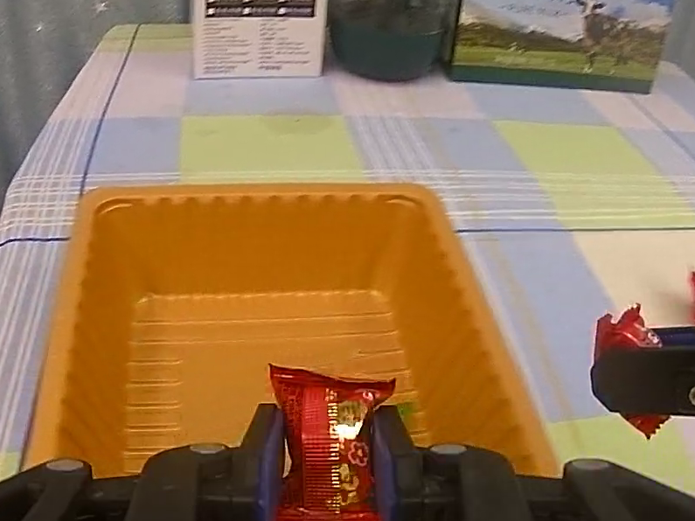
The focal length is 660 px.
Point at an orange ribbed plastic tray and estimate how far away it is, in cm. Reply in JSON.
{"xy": [184, 289], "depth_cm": 39.5}
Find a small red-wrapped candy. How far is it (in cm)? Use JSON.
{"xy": [326, 491], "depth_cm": 13.7}
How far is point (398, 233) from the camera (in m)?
0.399
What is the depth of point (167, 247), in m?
0.380
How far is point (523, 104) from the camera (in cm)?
66.0
